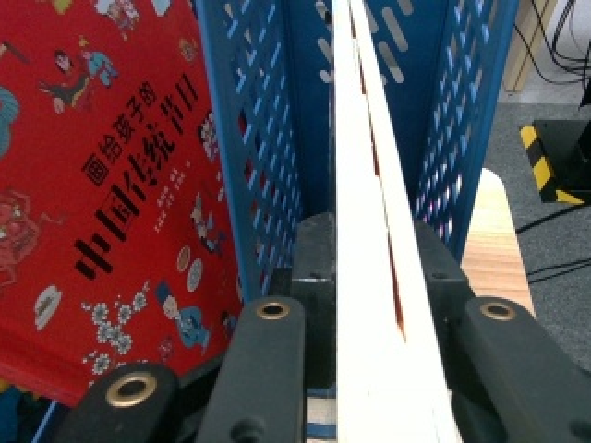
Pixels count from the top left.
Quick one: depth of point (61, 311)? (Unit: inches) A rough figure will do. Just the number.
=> 5
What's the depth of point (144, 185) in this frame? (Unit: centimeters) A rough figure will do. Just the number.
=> 17
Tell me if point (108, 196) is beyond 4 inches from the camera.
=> yes
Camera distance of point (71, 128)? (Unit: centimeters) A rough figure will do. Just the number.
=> 13
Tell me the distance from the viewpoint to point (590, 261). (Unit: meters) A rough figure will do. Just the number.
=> 0.95
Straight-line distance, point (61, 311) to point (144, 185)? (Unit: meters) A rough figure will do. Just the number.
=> 0.06
